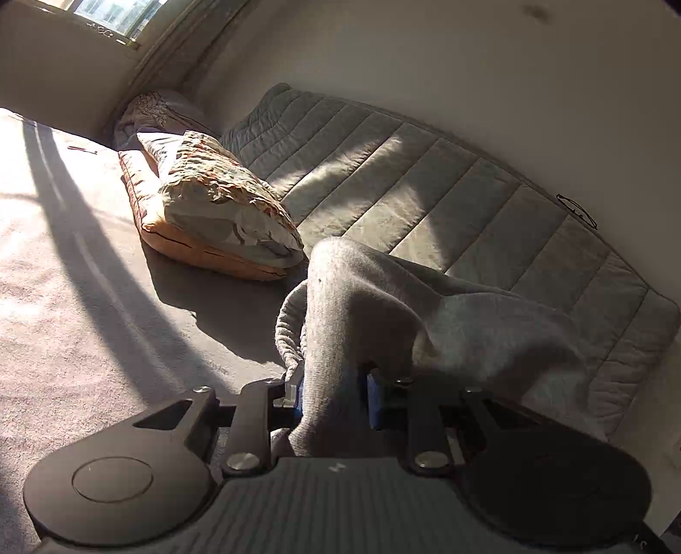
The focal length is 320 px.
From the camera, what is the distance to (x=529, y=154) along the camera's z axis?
2.350 feet

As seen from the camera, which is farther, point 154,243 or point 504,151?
point 504,151

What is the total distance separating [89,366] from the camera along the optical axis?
274mm

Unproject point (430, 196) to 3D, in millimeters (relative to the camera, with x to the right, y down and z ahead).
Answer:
(231, -209, 785)

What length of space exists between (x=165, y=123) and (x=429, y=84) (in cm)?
125.7

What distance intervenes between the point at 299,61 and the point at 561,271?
1557 mm

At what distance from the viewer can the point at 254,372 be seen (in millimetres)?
480

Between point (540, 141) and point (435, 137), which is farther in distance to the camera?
point (435, 137)

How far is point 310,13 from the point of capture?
153.0 centimetres

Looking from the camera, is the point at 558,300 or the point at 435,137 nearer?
the point at 558,300

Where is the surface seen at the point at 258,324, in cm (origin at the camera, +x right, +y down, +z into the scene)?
(-16.3, 9.5, 62.1)

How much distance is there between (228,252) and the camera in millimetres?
671

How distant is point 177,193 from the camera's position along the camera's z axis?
544 mm

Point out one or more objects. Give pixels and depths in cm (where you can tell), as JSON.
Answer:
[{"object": "grey garment", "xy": [428, 316]}, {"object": "quilted headboard", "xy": [428, 187], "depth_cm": 79.7}, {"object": "bed", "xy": [83, 277], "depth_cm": 37.3}]

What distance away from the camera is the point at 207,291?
60.5 centimetres

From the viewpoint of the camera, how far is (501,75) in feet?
2.612

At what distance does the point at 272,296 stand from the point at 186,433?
0.723m

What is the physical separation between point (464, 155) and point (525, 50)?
0.538 metres
